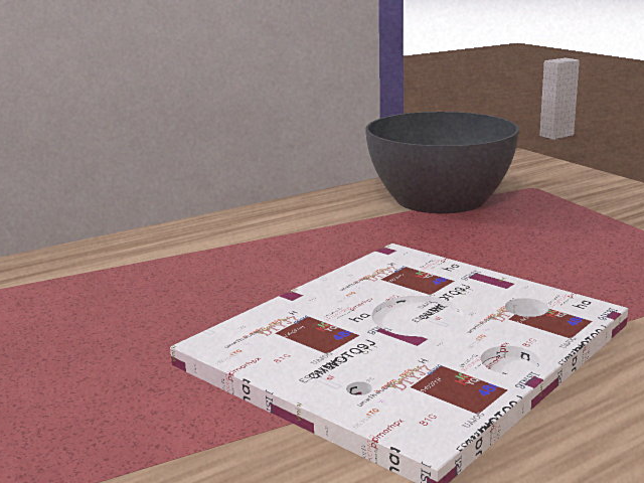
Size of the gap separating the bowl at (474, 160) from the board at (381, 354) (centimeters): 7.8
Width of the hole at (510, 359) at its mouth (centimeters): 2.8
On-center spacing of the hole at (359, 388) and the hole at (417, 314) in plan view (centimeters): 7.8
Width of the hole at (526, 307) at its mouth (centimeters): 2.3
